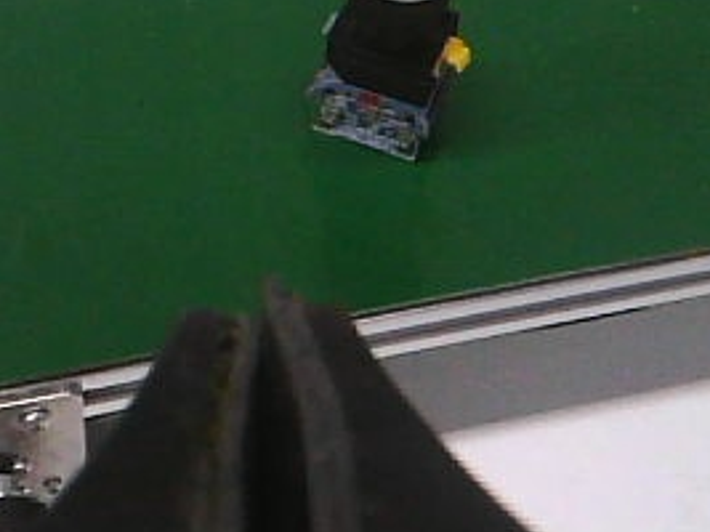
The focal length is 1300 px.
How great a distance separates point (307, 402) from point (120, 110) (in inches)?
11.35

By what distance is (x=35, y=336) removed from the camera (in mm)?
329

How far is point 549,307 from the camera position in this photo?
36.0cm

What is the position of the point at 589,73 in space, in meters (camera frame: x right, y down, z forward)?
(0.071, -0.059, 0.399)

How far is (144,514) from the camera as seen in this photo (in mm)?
83

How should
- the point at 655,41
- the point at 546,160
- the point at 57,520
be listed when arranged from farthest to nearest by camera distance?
1. the point at 655,41
2. the point at 546,160
3. the point at 57,520

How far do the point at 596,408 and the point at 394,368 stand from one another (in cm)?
6.1

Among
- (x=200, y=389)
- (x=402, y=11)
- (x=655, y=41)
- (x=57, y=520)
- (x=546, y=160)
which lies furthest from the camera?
(x=655, y=41)

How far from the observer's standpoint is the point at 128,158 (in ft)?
1.201

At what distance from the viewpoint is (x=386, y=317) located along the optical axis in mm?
344

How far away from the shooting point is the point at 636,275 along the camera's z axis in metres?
0.360

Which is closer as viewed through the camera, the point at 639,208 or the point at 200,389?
the point at 200,389

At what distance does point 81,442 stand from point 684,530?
0.566 ft

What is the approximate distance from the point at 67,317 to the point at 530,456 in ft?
0.480

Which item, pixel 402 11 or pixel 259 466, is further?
pixel 402 11

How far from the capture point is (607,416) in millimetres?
409

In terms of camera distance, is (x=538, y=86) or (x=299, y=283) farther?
(x=538, y=86)

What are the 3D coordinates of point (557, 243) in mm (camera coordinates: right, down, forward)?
(54, -6, 359)

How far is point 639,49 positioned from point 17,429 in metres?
0.218

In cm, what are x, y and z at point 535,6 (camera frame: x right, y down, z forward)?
(5.8, -8.3, 41.5)

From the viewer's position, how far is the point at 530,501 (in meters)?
0.391

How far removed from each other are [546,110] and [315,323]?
284 mm

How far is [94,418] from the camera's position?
341 mm
